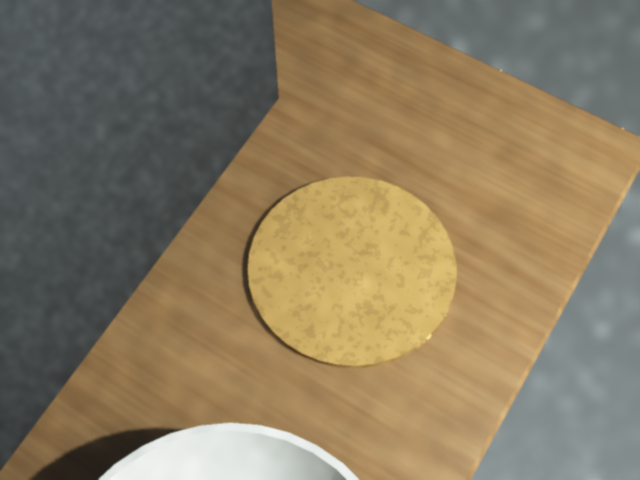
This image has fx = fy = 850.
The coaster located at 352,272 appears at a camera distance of 40 centimeters.
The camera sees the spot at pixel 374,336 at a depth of 38 centimeters.
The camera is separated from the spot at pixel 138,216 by 36 centimeters.
